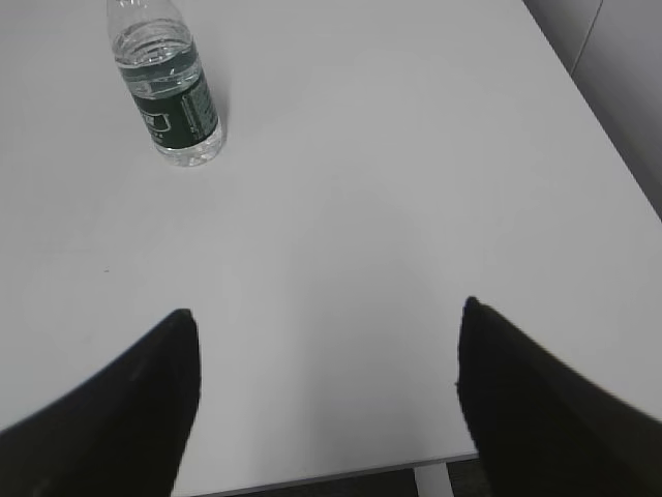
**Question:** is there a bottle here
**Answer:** Yes.

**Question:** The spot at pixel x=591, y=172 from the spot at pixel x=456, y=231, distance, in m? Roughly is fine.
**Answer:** Roughly 0.13 m.

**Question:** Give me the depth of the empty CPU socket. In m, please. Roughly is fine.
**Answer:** I can't tell, because I don't see any empty CPU socket.

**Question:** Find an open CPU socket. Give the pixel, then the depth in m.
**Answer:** I can't answer that: there isn't an open CPU socket in the photo.

